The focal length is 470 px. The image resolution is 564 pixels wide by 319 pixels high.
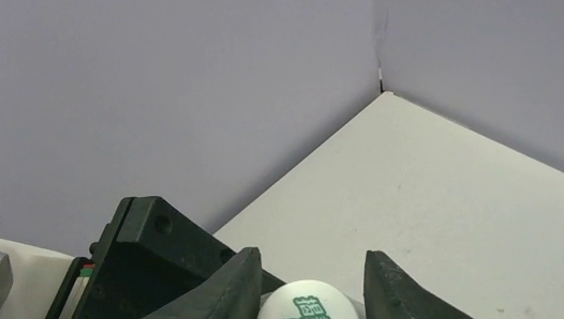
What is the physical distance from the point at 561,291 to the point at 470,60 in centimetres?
39.5

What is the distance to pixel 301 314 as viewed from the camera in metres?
0.125

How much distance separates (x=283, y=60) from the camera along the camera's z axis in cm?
79.1

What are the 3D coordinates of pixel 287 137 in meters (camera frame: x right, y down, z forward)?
(0.013, -0.039, 0.879)

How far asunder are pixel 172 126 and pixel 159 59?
0.103 meters

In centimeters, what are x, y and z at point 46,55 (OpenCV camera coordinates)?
(-26.1, -11.5, 55.1)

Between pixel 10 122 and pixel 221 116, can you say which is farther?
pixel 221 116

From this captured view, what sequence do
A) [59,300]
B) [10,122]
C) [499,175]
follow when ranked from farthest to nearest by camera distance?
[499,175] → [10,122] → [59,300]

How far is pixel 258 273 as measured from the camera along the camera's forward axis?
13.8 centimetres

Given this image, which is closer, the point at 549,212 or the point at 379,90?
the point at 549,212

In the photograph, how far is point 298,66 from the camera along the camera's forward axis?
2.684 feet

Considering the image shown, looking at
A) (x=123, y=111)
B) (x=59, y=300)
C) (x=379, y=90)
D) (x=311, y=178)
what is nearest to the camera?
(x=59, y=300)

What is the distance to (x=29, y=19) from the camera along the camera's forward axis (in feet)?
1.729

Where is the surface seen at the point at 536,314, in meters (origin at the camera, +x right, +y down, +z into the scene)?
(0.349, 0.212, 0.593)

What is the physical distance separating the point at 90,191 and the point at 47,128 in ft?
0.361

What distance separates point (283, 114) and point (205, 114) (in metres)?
0.165

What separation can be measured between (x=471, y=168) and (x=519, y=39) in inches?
9.03

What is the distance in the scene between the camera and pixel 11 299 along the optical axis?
0.161m

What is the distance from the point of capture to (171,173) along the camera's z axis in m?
0.736

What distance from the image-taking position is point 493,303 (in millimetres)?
619

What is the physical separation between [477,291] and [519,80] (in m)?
0.339

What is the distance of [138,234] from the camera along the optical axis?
17.7cm
